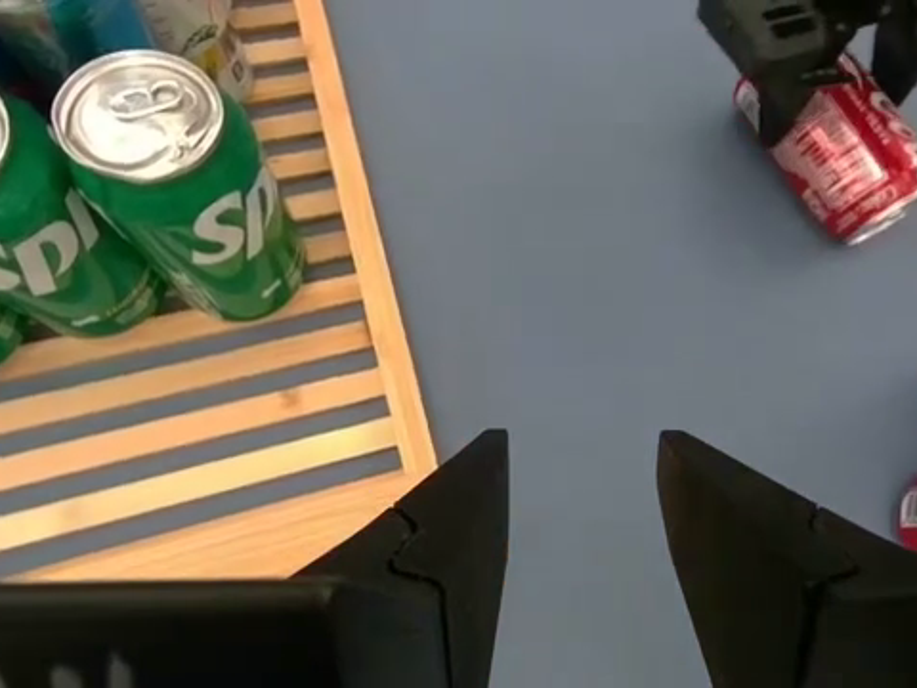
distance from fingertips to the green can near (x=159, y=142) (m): 0.19
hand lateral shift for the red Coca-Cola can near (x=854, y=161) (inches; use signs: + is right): 7
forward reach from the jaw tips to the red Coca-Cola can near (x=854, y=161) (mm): 256
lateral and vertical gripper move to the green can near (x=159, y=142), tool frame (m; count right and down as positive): -0.14, -0.05
